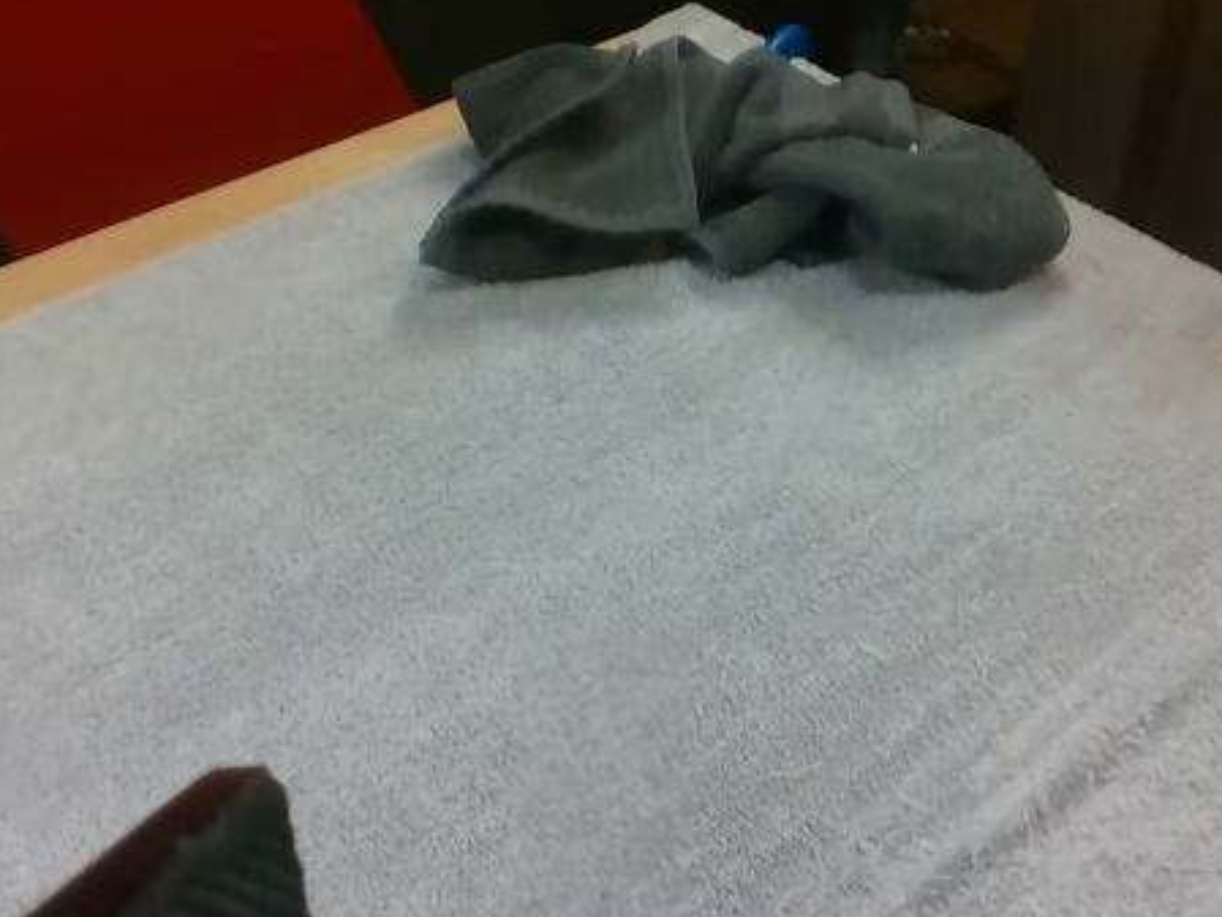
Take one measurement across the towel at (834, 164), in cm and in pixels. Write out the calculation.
True size ~ 25.7 cm
Edge pixels: (479, 157), (1039, 169)
Apparent size = sqrt((1039 - 479)**2 + (169 - 157)**2) = 560 px
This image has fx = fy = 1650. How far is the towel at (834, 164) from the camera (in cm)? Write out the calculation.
Depth = focal length * true size / apparent size = 1650 * 25.7 / 560 = 75.7 cm
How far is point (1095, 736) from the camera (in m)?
0.563
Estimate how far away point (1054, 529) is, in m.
0.640
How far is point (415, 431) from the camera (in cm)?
66.2
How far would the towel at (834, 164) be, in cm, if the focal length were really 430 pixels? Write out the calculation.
Depth = focal length * true size / apparent size = 430 * 25.7 / 560 = 19.7 cm
